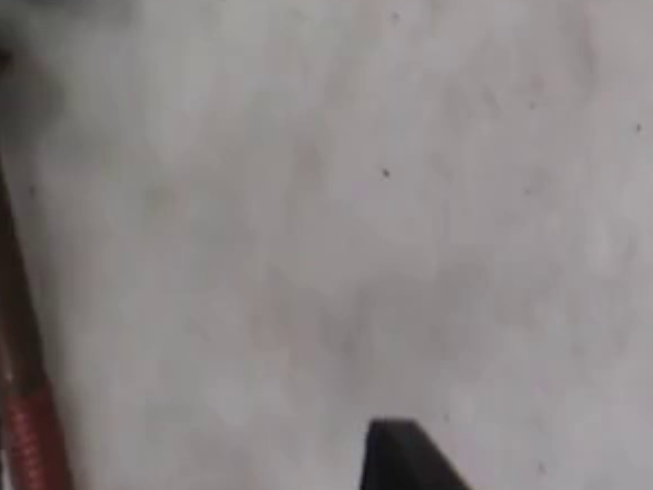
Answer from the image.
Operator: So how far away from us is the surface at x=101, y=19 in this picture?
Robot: About 15.6cm.
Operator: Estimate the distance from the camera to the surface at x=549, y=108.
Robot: Depth: 18.3cm.
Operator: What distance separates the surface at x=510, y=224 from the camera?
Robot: Depth: 18.5cm.
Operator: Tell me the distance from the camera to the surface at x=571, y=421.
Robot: It's about 19.6cm away.
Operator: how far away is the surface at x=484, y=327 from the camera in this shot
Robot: That's 18.7cm.
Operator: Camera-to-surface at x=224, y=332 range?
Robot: Around 17.2cm.
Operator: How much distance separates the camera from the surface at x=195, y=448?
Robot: Looks like 17.4cm.
